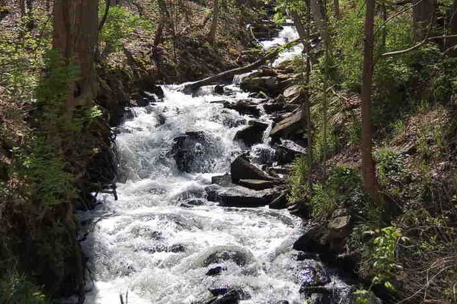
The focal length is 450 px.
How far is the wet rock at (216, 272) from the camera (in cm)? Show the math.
Opposite edges: (205, 274), (225, 268)
Physical size ≈ 30.6 cm
Apparent size = √((225 − 205)² + (274 − 268)²) = 21 px
Distance = focal length × physical size ÷ apparent size = 450 × 30.6 ÷ 21 = 655.7 cm
